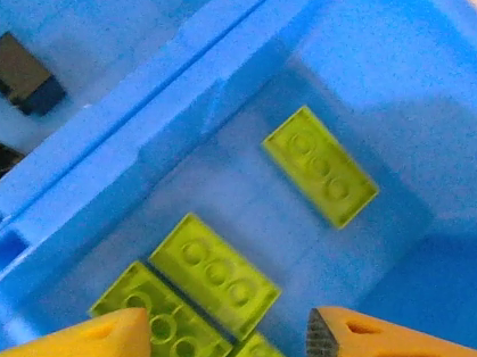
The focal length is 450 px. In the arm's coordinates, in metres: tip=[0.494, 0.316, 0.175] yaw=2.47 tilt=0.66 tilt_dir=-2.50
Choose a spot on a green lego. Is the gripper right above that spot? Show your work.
Green lego: pixel (189, 349)
Where the gripper would land: (177, 281)
Error right in the image ≈ 0.004 m
Error up in the image ≈ -0.031 m
Image right, in the arm's axes = (cos(yaw), sin(yaw)) = (cos(2.47), sin(2.47)) = (-0.783, 0.622)
Image up, in the arm's axes = (-sin(yaw), cos(yaw)) = (-0.622, -0.783)
Move = error right × image right + error up × image up = 0.004 × (-0.783, 0.622) + (-0.031) × (-0.622, -0.783) = (0.016, 0.027) m
New position = tip + move = (0.494, 0.316) + (0.016, 0.027) = (0.510, 0.343) m
Length of the move = √(0.016² + 0.027²) = 0.031 m
Lined up (within 0.02 m)? 0.031 ≥ 0.02, so no
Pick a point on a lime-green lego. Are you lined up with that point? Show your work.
Lime-green lego: pixel (303, 146)
Where the gripper would land: (177, 281)
Error right in the image ≈ 0.070 m
Error up in the image ≈ 0.072 m
Image right, in the arm's axes = (cos(yaw), sin(yaw)) = (cos(2.47), sin(2.47)) = (-0.783, 0.622)
Image up, in the arm's axes = (-sin(yaw), cos(yaw)) = (-0.622, -0.783)
Move = error right × image right + error up × image up = 0.070 × (-0.783, 0.622) + 0.072 × (-0.622, -0.783) = (-0.100, -0.013) m
New position = tip + move = (0.494, 0.316) + (-0.100, -0.013) = (0.394, 0.303) m
Length of the move = √((-0.100)² + (-0.013)²) = 0.101 m
Lined up (within 0.02 m)? 0.101 ≥ 0.02, so no
